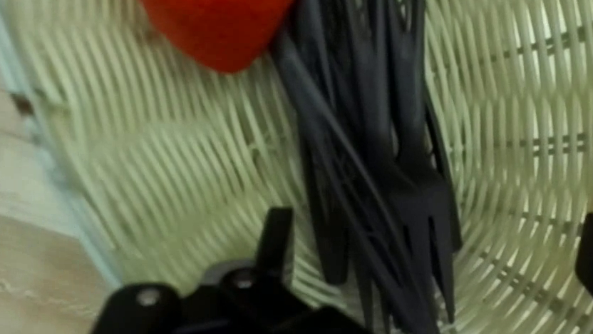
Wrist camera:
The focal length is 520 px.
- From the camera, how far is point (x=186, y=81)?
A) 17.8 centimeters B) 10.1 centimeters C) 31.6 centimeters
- A
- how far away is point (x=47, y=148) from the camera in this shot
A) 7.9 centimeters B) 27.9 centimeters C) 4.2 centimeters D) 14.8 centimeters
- D
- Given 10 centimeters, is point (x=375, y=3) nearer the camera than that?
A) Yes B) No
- B
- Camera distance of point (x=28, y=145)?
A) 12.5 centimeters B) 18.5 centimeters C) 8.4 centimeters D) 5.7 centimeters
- B
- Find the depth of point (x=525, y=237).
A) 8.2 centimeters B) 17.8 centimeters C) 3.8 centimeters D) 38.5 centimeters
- B
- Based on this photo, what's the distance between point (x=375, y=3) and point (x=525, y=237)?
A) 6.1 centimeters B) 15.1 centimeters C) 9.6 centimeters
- C
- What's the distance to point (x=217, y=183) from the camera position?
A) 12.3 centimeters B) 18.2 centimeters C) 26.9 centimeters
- B
